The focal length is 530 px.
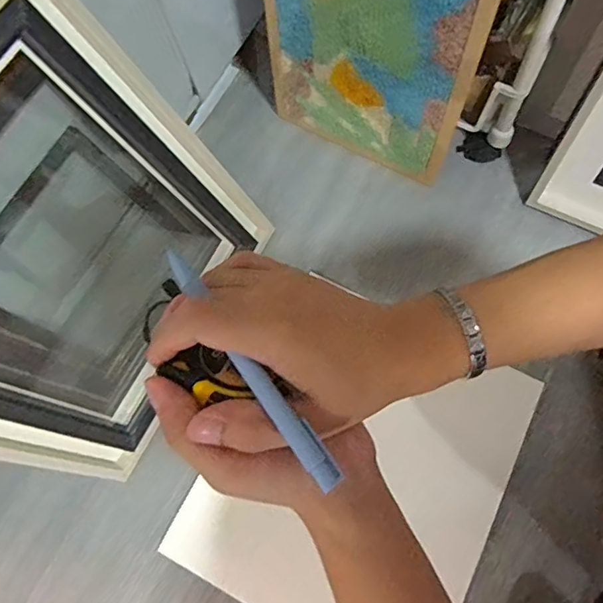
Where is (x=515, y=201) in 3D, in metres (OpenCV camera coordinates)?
(0.323, -0.150, 0.772)

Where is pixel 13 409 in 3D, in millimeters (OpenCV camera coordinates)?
(-290, 107, 566)

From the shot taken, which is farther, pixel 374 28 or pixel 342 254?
pixel 342 254

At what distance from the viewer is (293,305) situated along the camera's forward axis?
0.281 meters

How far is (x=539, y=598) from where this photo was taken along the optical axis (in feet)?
2.122

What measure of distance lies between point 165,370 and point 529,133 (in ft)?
2.455

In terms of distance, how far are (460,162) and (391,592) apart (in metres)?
0.667

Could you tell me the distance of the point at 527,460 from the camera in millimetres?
692

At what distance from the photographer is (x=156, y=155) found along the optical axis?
0.589 m

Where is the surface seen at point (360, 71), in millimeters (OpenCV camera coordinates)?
(77, -295, 657)

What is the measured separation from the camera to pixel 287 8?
24.83 inches

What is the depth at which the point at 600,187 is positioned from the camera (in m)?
0.711

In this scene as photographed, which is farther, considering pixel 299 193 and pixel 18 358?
pixel 299 193

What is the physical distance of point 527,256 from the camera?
757mm

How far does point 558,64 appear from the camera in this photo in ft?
2.333

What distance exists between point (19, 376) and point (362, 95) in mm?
535

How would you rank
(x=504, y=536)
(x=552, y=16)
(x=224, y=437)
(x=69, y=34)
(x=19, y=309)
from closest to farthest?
(x=224, y=437)
(x=69, y=34)
(x=552, y=16)
(x=504, y=536)
(x=19, y=309)

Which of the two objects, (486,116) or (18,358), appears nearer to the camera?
(18,358)

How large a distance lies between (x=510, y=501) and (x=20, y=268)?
3.371 feet

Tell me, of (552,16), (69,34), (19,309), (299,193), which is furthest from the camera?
(19,309)

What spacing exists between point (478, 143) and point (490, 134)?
44mm

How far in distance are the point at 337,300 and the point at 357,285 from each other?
47.1 cm

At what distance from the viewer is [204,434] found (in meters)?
0.262
